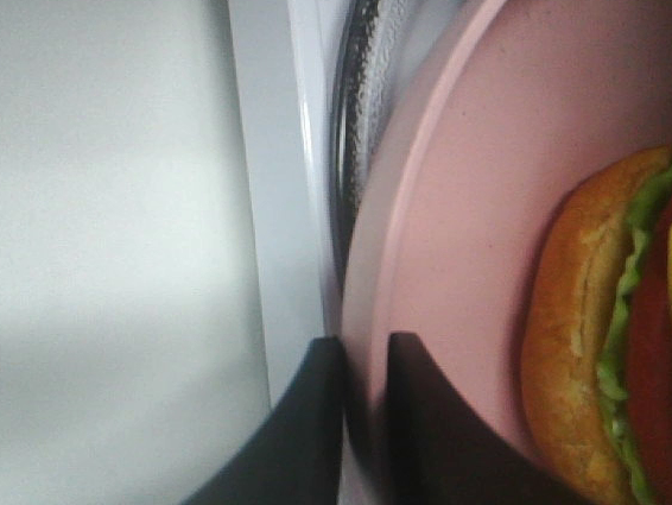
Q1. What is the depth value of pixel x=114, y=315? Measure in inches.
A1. 5.9 in

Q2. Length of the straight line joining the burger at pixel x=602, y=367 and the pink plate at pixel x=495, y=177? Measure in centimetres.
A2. 5.6 cm

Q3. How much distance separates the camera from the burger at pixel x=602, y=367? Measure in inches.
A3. 6.0 in

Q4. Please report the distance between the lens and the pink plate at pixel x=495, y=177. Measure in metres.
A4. 0.147 m

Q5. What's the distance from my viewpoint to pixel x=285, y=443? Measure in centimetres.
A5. 8.1 cm

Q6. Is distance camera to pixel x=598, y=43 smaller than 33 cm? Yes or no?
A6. yes

